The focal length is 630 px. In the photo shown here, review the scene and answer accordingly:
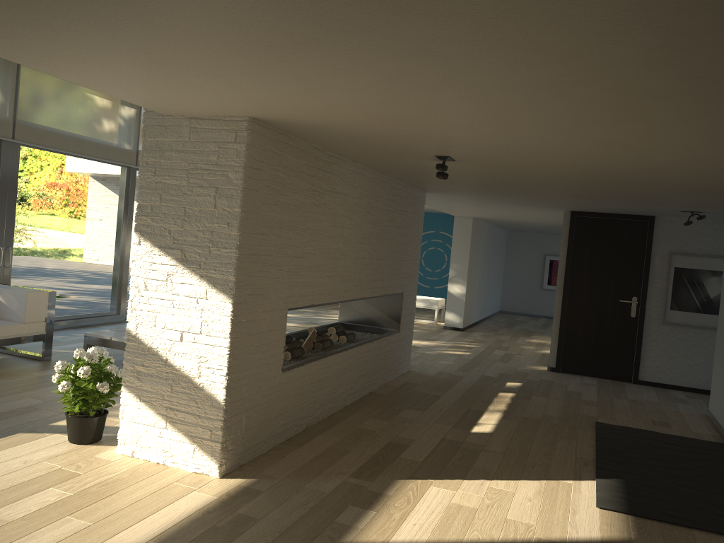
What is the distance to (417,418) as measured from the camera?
4.94 m

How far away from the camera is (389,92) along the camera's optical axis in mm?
2534

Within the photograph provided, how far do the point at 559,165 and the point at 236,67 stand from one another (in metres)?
2.42

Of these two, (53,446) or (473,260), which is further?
(473,260)

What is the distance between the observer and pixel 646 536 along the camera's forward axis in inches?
124

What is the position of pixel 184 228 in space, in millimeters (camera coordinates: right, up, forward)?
(-979, 192, 3466)

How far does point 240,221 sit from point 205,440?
121 centimetres

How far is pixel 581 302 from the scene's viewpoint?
749cm

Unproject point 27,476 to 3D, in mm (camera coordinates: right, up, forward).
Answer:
(-1705, -1086, 3200)

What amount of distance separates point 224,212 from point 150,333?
0.82 meters

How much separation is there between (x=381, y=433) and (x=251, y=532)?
1.78 m

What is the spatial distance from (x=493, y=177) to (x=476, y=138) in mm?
1675

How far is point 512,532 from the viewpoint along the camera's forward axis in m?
3.05

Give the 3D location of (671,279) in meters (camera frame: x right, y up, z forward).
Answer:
(3.52, -0.18, 7.13)

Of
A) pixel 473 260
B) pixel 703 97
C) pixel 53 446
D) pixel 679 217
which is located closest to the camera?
pixel 703 97

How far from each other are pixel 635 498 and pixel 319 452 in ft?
6.19

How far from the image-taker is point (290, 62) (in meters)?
2.23

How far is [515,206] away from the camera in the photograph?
7653 millimetres

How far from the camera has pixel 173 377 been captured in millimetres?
3493

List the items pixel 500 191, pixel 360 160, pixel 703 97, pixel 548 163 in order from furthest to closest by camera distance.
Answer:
1. pixel 500 191
2. pixel 360 160
3. pixel 548 163
4. pixel 703 97

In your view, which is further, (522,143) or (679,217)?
(679,217)

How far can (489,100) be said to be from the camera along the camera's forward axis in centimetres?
253

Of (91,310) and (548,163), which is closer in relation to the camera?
(548,163)
